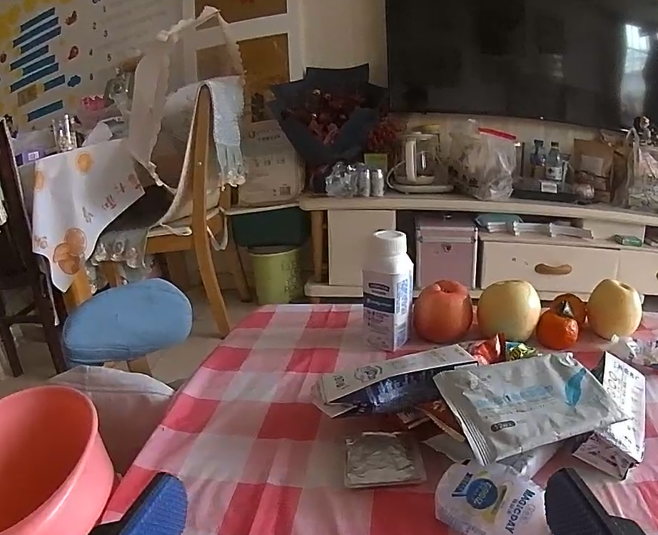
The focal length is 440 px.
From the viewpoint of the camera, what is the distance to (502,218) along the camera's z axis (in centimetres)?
152.2

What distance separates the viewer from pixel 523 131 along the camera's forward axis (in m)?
1.60

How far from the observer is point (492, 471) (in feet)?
0.86

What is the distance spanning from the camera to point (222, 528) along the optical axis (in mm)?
269

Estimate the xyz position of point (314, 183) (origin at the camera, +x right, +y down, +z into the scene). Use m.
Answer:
(-0.056, -0.311, 1.612)

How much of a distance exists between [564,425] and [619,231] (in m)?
1.51

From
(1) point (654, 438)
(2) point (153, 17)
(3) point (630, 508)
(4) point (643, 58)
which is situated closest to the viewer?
(3) point (630, 508)

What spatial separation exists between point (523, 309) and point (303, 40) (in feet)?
5.17

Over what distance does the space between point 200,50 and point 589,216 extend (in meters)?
1.71

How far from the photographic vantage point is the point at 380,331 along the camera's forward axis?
501 mm

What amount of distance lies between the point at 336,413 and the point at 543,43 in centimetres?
173.5

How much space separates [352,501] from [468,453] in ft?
0.31

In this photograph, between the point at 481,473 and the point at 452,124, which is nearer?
the point at 481,473

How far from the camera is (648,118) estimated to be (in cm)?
142.2

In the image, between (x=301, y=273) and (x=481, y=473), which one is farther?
(x=301, y=273)

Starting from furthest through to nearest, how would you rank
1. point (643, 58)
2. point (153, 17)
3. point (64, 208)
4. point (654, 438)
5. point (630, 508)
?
point (153, 17) → point (643, 58) → point (64, 208) → point (654, 438) → point (630, 508)

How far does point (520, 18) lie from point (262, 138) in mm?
1135

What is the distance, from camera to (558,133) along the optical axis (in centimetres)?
157.7

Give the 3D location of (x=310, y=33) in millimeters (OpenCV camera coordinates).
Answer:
(-94, -979, 1640)

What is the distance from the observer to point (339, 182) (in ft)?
4.93

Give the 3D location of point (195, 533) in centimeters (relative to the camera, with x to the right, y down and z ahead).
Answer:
(-10.2, 18.6, 26.4)

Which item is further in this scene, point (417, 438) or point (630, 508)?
point (417, 438)

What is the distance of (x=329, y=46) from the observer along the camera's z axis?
164.8 centimetres
